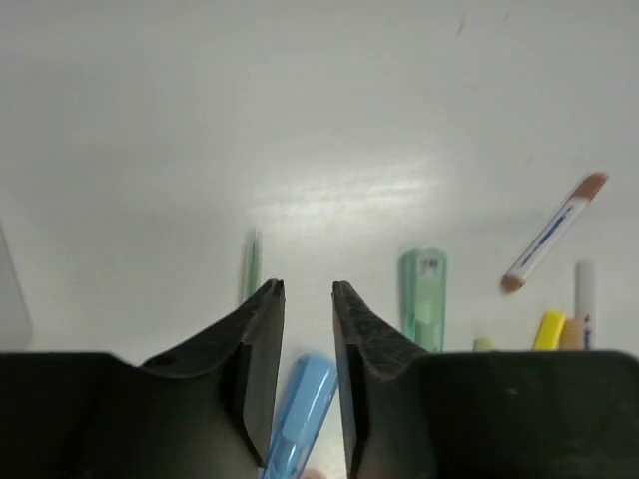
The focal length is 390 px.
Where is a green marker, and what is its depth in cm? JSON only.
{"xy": [422, 309], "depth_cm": 24.8}
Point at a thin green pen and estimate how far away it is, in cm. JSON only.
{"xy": [251, 261], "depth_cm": 24.1}
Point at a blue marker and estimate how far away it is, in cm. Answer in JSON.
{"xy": [300, 409], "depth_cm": 22.2}
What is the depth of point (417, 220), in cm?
26.9
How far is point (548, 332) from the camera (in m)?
0.271
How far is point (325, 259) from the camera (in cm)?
25.1
